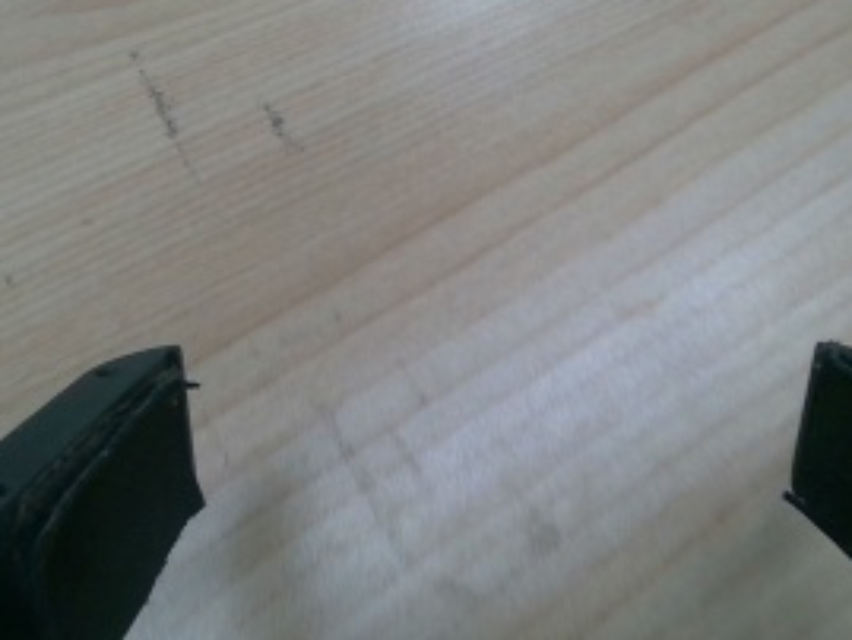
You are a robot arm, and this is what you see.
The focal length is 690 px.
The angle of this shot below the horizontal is 64 degrees.
